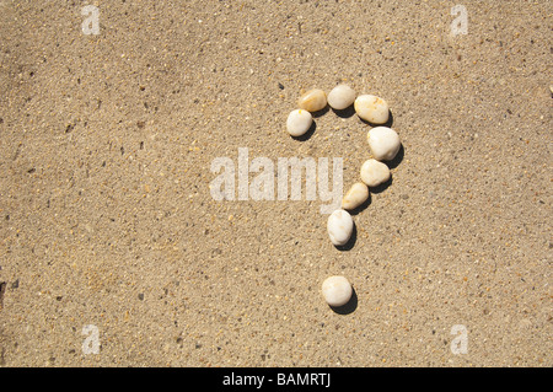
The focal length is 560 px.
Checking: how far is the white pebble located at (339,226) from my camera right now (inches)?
19.9

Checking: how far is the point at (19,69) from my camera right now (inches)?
21.5

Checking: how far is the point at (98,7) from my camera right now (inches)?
21.5

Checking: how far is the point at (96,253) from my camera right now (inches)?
20.9

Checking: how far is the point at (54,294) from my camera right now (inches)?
20.8

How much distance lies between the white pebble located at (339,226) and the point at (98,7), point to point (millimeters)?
312

